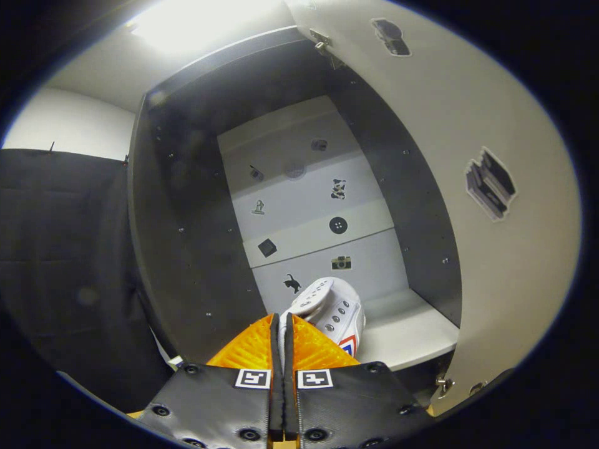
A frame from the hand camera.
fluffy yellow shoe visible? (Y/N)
N.
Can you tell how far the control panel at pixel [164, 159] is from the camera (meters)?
Not in the image.
Which is farther out, the point at [148, 175] or the point at [206, 195]?
point at [206, 195]
The point at [369, 252] vs the open shoe cabinet at pixel [181, 206]: how much deeper into the scene is the first (meters)?
0.108
